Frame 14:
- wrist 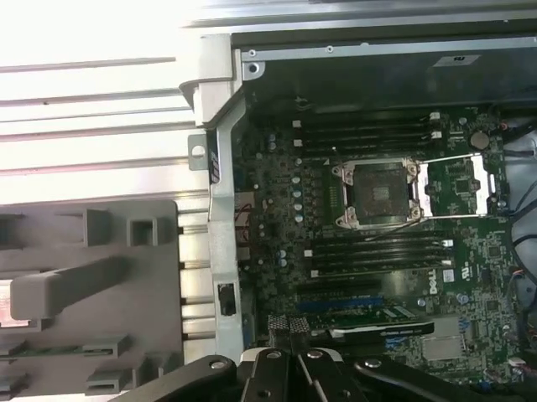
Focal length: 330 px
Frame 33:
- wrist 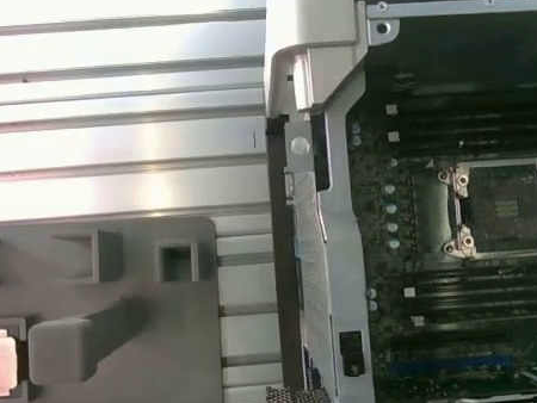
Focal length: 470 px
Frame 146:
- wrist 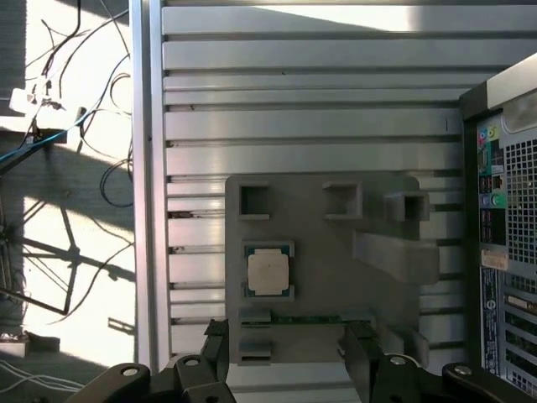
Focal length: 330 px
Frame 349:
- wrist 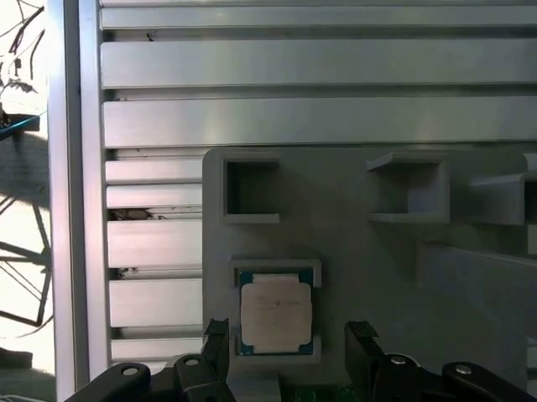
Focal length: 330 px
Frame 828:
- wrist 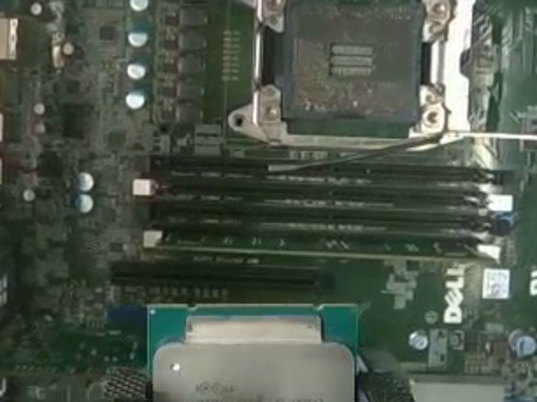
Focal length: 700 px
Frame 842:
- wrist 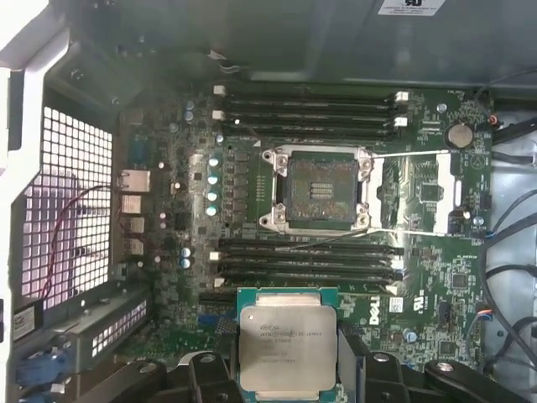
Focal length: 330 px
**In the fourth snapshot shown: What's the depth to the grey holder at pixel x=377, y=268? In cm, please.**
about 21.8 centimeters

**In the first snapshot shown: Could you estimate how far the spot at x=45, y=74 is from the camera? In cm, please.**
about 37.8 centimeters

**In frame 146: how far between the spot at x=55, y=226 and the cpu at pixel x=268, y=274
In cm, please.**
about 113.3 centimeters

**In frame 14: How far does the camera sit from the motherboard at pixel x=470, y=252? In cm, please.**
about 36.2 centimeters

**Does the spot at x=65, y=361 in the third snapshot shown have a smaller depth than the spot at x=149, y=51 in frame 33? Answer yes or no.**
no

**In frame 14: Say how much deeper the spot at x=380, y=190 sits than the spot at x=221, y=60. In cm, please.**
about 15.0 centimeters

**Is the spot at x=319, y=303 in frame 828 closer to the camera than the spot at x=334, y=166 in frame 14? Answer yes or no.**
yes

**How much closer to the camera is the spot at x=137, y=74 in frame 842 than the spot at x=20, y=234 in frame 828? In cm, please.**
7.6 centimeters

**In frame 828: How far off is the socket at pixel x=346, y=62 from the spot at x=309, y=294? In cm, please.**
about 10.2 centimeters

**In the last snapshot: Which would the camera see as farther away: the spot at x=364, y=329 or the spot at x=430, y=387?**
the spot at x=364, y=329

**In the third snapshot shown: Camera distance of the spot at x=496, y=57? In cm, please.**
about 38.2 centimeters

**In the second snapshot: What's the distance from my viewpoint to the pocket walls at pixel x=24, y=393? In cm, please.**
about 34.1 centimeters

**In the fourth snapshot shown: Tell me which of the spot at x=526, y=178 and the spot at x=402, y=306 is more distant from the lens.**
the spot at x=402, y=306

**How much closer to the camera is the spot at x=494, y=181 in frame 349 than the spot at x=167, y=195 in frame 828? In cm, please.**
10.2 centimeters

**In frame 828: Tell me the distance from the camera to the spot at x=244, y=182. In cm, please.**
about 30.5 centimeters

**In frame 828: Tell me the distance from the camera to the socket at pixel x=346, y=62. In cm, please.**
about 30.0 centimeters

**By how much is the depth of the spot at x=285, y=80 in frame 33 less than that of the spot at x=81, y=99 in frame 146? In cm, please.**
93.5 centimeters

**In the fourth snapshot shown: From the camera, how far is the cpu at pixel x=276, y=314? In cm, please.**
about 20.2 centimeters

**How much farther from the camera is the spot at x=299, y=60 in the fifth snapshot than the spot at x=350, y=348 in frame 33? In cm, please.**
9.5 centimeters

